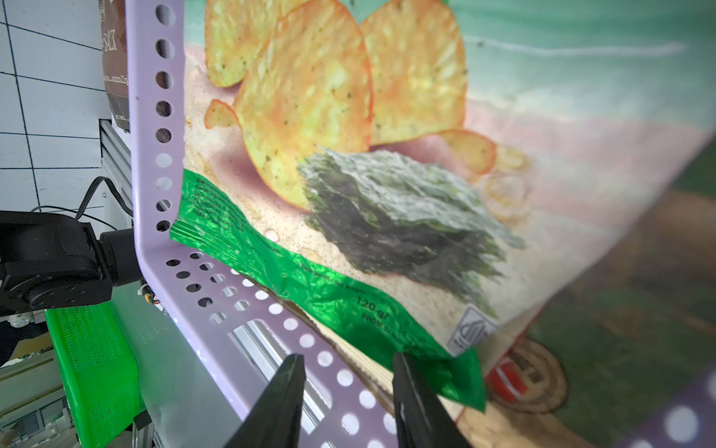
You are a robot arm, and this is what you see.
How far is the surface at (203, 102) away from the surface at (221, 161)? Around 0.032m
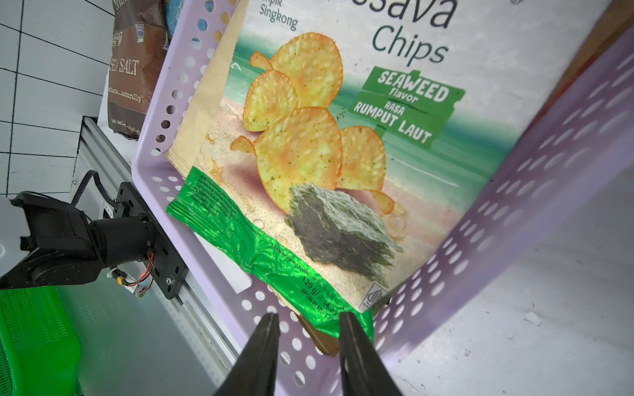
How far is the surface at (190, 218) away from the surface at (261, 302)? Around 0.089m
